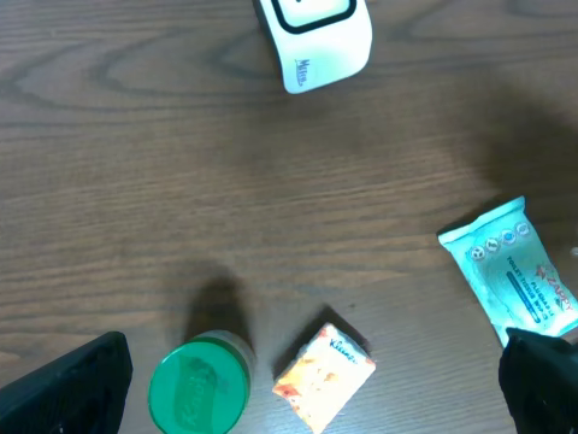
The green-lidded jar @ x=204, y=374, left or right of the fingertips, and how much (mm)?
Left by 72 millimeters
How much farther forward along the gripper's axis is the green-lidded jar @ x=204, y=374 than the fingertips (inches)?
4.5 inches
